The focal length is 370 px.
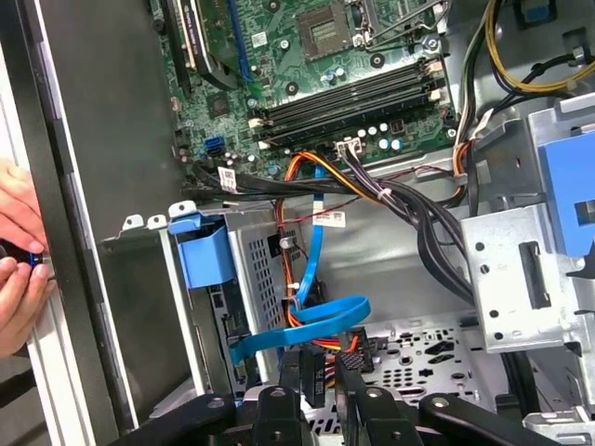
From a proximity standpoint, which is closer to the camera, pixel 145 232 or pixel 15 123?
pixel 145 232

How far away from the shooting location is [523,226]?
154 millimetres

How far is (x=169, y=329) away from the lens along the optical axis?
28.7 centimetres

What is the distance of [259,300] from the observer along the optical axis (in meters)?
0.226

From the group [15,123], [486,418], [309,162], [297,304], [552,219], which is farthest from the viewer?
[15,123]

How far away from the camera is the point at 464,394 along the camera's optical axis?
207 mm

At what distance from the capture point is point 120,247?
0.254 m

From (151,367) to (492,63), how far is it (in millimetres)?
323

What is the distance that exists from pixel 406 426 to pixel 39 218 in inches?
18.10

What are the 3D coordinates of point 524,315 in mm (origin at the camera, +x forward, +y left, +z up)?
(157, -98, -38)

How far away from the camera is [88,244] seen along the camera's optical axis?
0.211 meters

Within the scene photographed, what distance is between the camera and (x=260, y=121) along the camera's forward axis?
0.317 meters

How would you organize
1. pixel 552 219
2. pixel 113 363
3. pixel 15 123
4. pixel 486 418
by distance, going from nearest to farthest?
pixel 486 418 < pixel 552 219 < pixel 113 363 < pixel 15 123

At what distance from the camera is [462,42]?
0.960ft

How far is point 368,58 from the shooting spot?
305 millimetres

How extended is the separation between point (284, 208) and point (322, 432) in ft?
0.559

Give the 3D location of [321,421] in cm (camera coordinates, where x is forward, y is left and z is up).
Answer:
(19.7, -1.4, -10.4)

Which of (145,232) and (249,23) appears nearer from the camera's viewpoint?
(145,232)

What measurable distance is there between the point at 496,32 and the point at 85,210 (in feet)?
1.055

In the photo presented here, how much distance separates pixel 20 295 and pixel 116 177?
248mm

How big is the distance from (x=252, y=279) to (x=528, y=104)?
252 mm

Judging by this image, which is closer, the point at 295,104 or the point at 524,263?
the point at 524,263

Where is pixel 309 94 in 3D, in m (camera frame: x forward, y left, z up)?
(0.322, -0.012, 0.116)
